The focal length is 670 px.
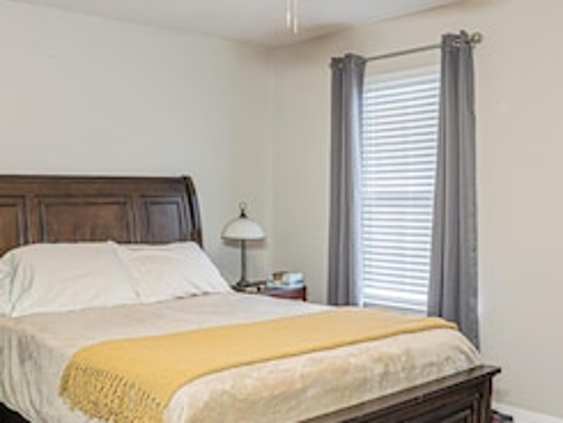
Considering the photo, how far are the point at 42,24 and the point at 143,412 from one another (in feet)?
9.76

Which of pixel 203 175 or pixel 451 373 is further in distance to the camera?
pixel 203 175

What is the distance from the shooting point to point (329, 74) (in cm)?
515

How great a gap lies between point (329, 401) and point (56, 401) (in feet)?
3.63

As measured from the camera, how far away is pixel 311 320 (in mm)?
3233

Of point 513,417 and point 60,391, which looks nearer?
point 60,391

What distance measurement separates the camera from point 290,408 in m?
2.43

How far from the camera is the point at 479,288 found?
14.0 ft

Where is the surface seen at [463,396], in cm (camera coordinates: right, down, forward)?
(80, 82, 304)

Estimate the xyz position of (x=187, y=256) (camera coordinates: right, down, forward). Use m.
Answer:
(-0.61, 0.29, 4.31)

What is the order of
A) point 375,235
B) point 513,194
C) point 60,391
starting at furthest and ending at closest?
point 375,235
point 513,194
point 60,391

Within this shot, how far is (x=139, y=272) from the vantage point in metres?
4.00

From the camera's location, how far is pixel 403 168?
4.69 m

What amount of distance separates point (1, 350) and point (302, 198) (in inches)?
107

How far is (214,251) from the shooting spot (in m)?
5.24

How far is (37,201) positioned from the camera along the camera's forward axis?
4148 mm

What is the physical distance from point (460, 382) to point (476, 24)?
2345mm

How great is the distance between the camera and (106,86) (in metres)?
4.58

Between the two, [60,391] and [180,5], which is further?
[180,5]

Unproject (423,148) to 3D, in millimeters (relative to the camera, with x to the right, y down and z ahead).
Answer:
(958, -431, 4572)

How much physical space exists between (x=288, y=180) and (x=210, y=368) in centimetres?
327

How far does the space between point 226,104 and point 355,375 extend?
3.09 meters

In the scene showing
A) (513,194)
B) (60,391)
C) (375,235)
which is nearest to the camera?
(60,391)
